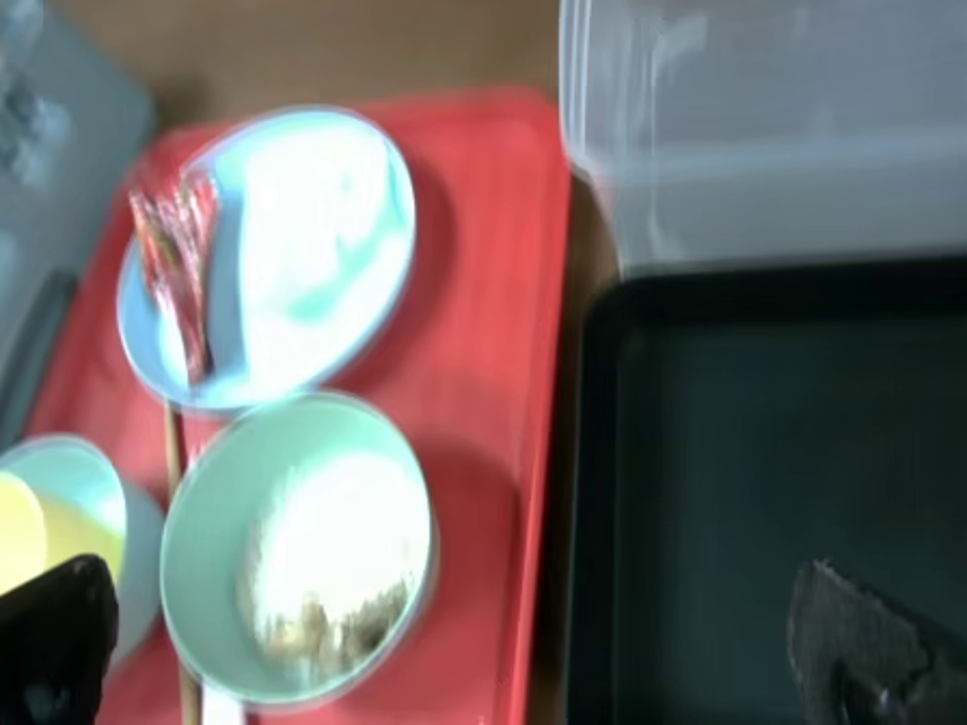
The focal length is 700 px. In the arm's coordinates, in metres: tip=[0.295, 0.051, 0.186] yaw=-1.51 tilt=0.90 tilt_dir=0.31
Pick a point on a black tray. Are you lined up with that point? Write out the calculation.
Black tray: at (873, 415)
Where the gripper would land if it went straight down: (604, 634)
Offset right in the image ≈ 0.107 m
Offset up in the image ≈ 0.077 m
Image right, in the arm's axes = (cos(yaw), sin(yaw)) = (cos(-1.51), sin(-1.51)) = (0.061, -0.998)
Image up, in the arm's axes = (-sin(yaw), cos(yaw)) = (0.998, 0.061)
Move = offset right · image right + offset up · image up = 0.107 · (0.061, -0.998) + 0.077 · (0.998, 0.061) = (0.083, -0.102) m
Goal = tip + move = (0.295, 0.051) + (0.083, -0.102) = (0.378, -0.051) m
Length of the move = √(0.083² + (-0.102)²) = 0.132 m
Lined up (within 0.02 m)? 0.132 ≥ 0.02, so no
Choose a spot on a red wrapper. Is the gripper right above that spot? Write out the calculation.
Red wrapper: at (171, 199)
Where the gripper would land if it went straight down: (604, 634)
Offset right in the image ≈ -0.236 m
Offset up in the image ≈ 0.241 m
Image right, in the arm's axes = (cos(yaw), sin(yaw)) = (cos(-1.51), sin(-1.51)) = (0.061, -0.998)
Image up, in the arm's axes = (-sin(yaw), cos(yaw)) = (0.998, 0.061)
Move = offset right · image right + offset up · image up = -0.236 · (0.061, -0.998) + 0.241 · (0.998, 0.061) = (0.226, 0.250) m
Goal = tip + move = (0.295, 0.051) + (0.226, 0.250) = (0.521, 0.301) m
Length of the move = √(0.226² + 0.250²) = 0.337 m
Lined up (within 0.02 m)? 0.337 ≥ 0.02, so no
